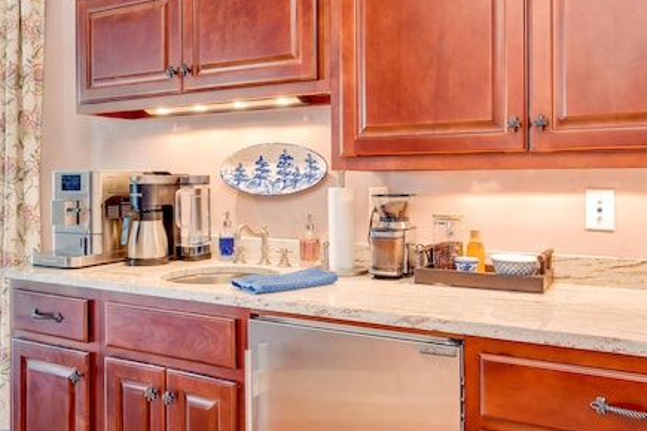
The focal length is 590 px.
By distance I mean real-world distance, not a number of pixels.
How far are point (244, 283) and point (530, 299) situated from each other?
83cm

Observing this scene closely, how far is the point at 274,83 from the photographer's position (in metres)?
2.00

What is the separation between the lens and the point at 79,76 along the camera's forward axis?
8.11 ft

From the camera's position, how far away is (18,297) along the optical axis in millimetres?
2246

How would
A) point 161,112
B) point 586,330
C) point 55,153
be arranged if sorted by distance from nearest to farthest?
point 586,330 → point 161,112 → point 55,153

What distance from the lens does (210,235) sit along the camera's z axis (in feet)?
8.53

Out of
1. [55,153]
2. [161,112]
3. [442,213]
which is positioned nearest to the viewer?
[442,213]

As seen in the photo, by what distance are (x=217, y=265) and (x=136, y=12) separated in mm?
1054

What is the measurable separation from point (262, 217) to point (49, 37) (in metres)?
1.60

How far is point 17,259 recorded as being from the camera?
2949 mm

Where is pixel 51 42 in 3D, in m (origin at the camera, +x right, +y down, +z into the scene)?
(-1.43, -0.91, 3.04)

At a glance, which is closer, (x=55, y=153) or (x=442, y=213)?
(x=442, y=213)

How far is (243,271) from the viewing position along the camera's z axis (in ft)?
7.72

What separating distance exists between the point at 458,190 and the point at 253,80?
819 mm

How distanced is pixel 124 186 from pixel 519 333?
1.68 metres

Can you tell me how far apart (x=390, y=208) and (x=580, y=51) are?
795 millimetres

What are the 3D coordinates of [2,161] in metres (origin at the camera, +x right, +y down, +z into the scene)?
(-1.63, -0.28, 2.98)

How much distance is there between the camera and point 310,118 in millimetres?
2343

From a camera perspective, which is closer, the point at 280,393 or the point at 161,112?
the point at 280,393

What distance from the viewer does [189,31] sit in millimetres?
2155

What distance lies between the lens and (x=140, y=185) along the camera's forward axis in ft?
7.60

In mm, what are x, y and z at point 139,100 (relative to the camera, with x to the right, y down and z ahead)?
(-738, -463, 2330)

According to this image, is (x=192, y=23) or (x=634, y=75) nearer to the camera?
(x=634, y=75)
